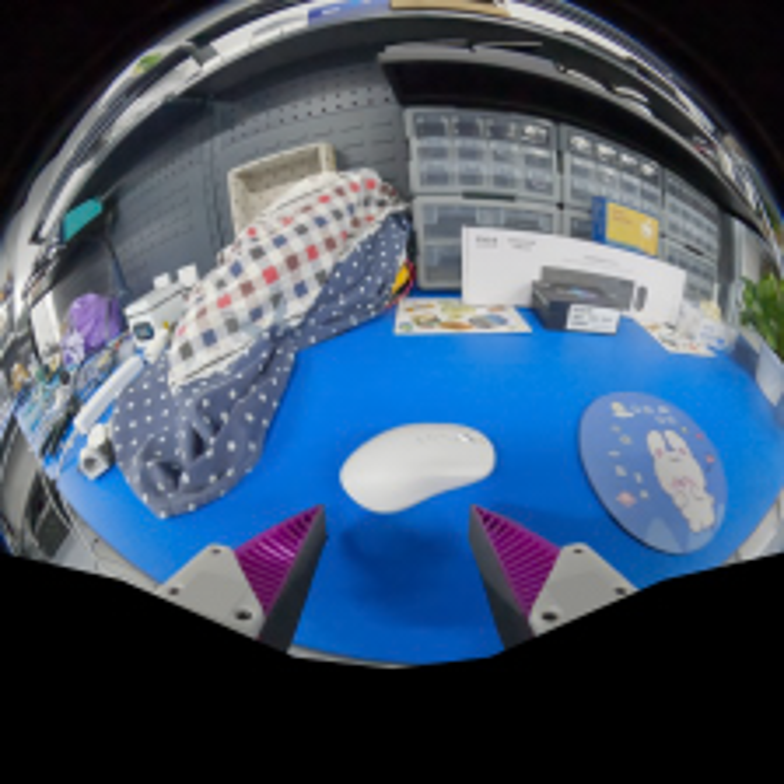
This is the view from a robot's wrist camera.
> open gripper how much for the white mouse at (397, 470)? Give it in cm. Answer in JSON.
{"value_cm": 5.5}
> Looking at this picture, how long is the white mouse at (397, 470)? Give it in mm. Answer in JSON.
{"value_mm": 114}
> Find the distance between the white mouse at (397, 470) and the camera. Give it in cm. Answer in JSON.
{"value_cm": 21.1}
